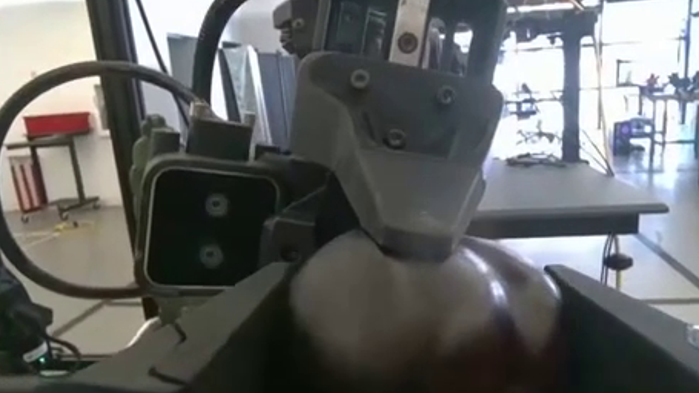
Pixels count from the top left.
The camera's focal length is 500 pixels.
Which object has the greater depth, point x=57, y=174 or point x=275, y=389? Point x=57, y=174.
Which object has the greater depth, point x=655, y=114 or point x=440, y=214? Point x=655, y=114.
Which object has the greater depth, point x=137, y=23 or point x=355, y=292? Point x=137, y=23.
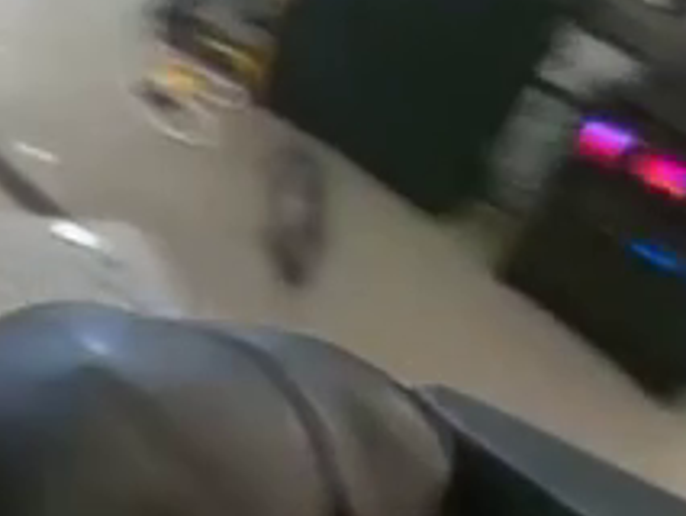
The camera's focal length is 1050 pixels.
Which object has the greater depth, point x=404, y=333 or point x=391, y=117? Point x=391, y=117.
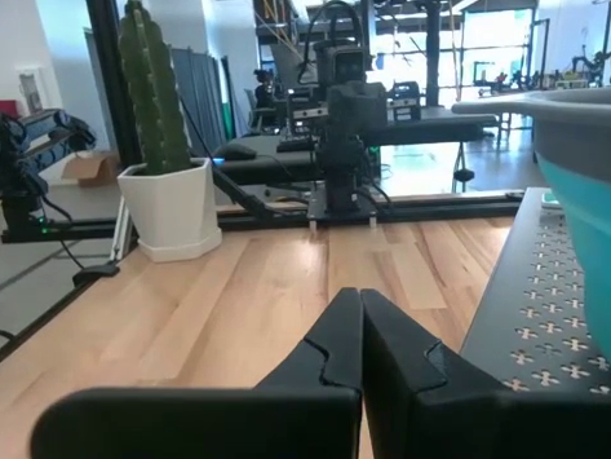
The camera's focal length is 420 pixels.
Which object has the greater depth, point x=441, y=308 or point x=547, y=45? Point x=547, y=45.
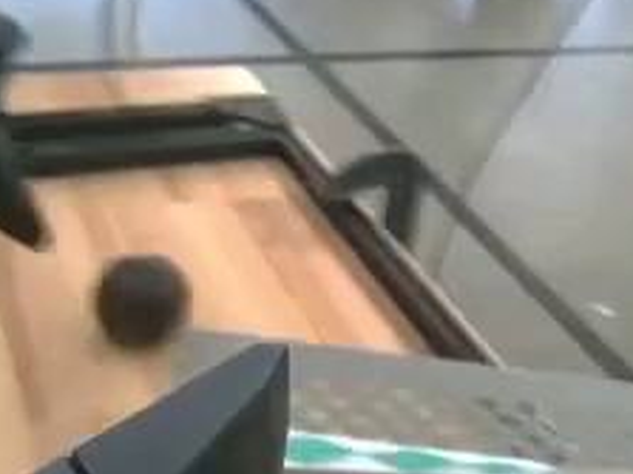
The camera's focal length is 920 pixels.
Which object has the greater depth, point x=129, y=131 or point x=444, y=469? Point x=129, y=131.
